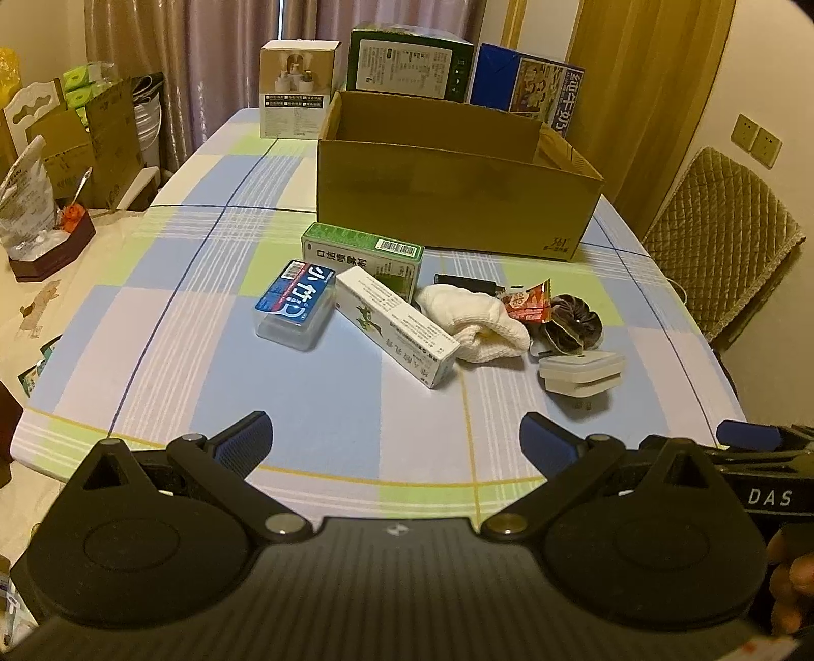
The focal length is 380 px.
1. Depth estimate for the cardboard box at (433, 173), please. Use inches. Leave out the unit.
14.6
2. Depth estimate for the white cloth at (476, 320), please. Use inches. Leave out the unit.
12.2
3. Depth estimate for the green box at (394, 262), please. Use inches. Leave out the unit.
13.6
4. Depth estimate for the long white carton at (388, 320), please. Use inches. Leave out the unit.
12.3
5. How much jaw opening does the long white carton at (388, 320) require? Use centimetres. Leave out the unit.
4.5
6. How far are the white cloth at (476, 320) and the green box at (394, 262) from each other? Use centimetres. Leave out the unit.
9.3
